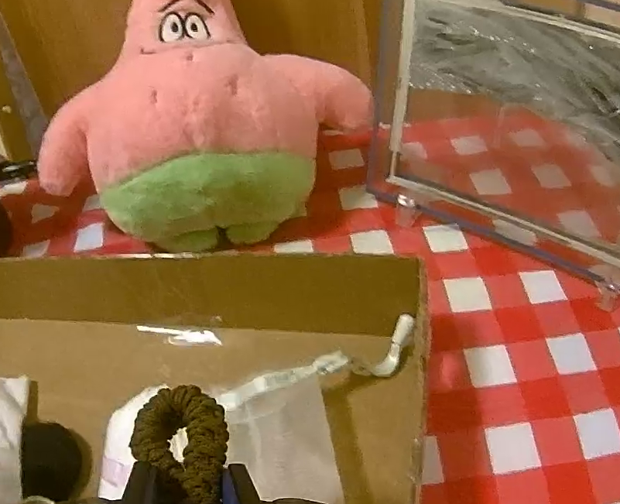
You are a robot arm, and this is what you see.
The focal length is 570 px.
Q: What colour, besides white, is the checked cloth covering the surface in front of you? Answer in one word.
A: Red
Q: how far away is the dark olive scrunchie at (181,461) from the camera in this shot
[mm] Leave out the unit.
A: 136
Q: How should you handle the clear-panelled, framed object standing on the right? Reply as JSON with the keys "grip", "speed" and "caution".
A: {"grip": "gentle but secure, on the frame", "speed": "slow", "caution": "avoid knocking it over or scratching the clear panel"}
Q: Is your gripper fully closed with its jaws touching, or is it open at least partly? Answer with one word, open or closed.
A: Open
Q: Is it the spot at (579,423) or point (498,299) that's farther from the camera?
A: point (498,299)
